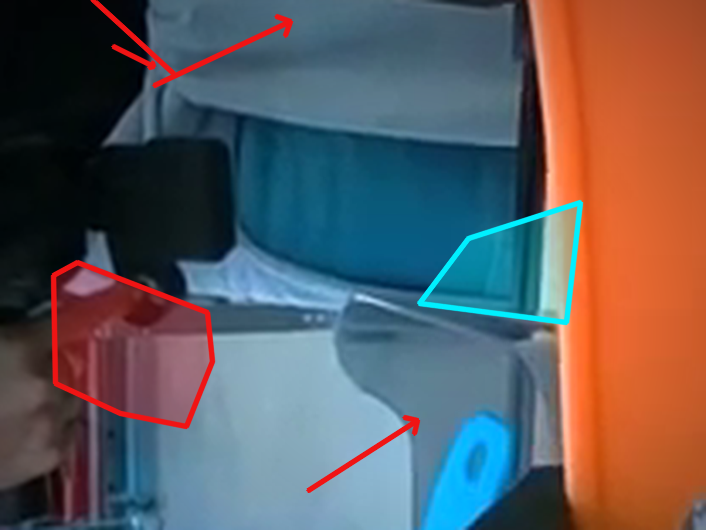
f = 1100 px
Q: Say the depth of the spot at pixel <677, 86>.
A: 0.08 m.
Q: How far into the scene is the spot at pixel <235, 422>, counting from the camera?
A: 3.66 m.
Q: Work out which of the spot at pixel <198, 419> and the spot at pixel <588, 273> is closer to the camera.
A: The spot at pixel <588, 273>.
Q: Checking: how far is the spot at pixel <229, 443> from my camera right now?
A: 3.72 m.
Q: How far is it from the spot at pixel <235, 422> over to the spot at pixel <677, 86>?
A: 3.63 m.
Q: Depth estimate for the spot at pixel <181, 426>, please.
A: 4.18 m.
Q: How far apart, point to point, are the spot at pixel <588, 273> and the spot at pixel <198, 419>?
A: 3.97 m.
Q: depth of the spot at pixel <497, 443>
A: 0.28 m.
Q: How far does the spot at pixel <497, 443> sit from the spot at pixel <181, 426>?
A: 3.99 m.
